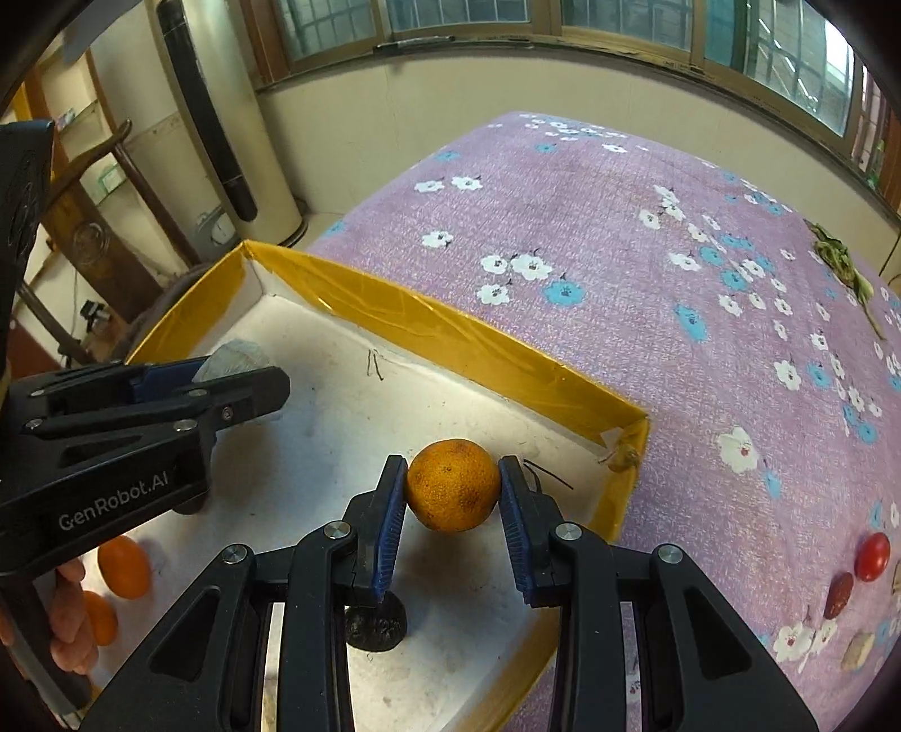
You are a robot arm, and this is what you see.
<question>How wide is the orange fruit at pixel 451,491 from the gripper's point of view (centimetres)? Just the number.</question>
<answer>2.9</answer>
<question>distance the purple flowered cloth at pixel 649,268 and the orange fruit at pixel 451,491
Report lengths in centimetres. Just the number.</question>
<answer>19.7</answer>
